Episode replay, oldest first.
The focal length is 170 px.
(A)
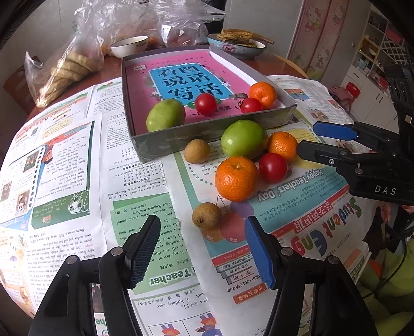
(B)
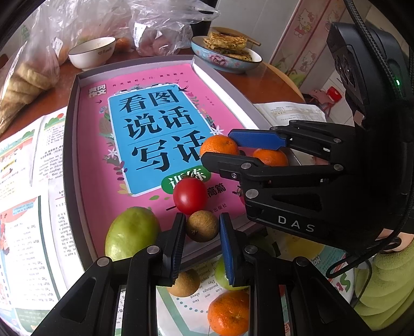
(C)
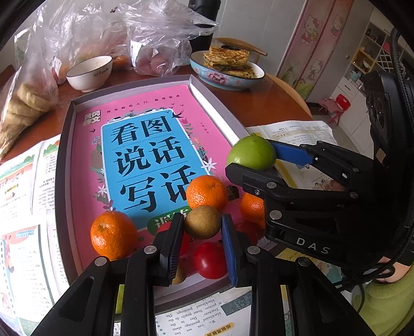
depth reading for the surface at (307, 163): 0.14 m
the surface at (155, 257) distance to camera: 0.07 m
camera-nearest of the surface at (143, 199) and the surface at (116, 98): The surface at (143, 199)
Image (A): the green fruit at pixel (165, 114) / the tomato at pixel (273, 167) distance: 0.12 m
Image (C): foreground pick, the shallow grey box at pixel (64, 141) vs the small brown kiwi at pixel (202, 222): The small brown kiwi
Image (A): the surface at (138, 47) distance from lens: 0.34 m
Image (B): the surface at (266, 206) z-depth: 0.08 m
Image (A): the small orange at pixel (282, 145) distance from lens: 0.17 m
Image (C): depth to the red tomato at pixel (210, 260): 0.11 m
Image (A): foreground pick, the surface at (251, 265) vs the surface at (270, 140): The surface at (251, 265)
